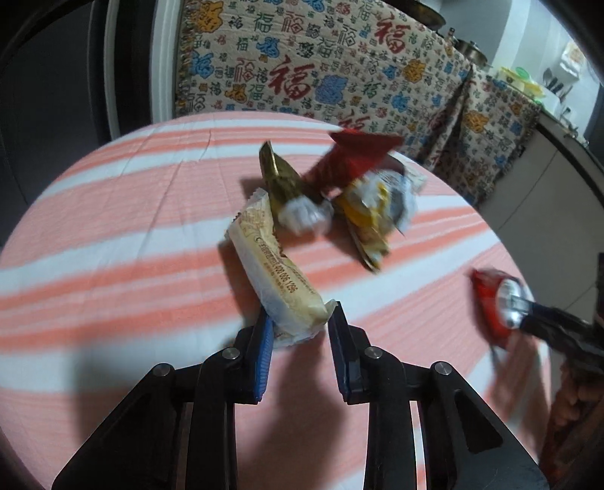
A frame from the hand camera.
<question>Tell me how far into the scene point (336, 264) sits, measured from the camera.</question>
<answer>Its depth is about 15.9 cm.</answer>
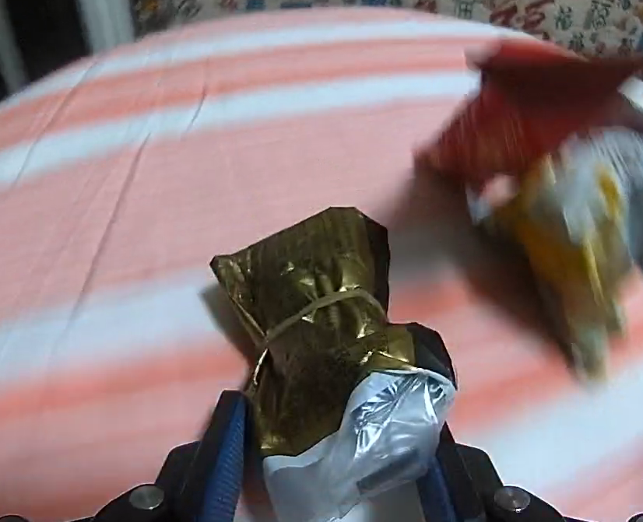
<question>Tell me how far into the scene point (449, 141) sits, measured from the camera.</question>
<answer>Its depth is about 15.6 cm.</answer>
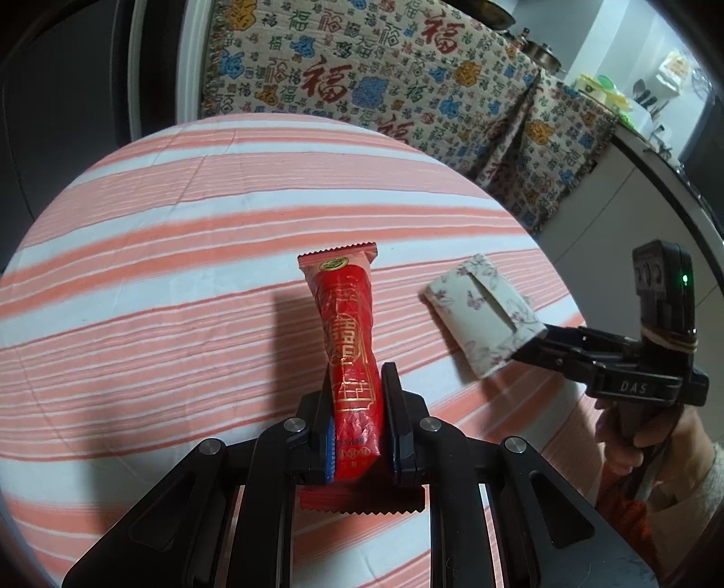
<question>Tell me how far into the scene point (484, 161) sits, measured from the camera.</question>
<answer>Its depth is about 81.6 cm.</answer>
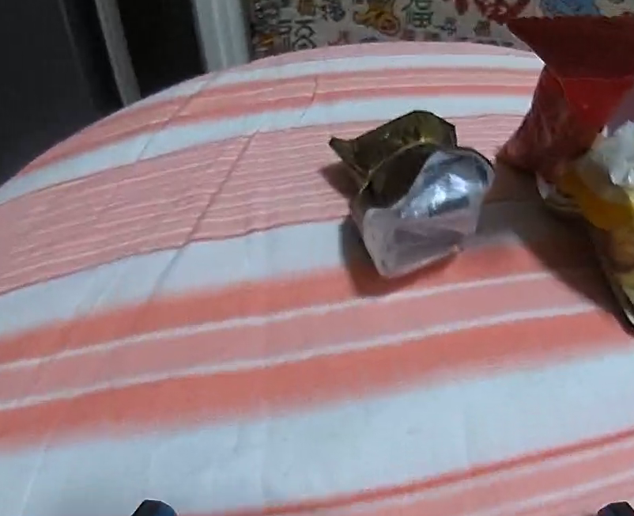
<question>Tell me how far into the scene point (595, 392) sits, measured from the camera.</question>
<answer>Its depth is about 11.2 cm.</answer>
